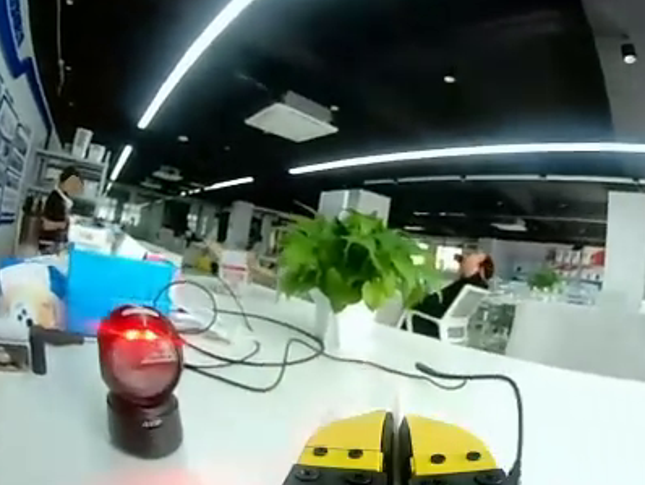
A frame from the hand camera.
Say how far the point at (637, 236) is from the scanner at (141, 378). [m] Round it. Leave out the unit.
5.5

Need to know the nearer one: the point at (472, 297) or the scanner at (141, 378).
scanner at (141, 378)

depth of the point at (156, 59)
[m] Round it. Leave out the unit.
3.2

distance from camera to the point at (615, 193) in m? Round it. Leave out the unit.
3.6

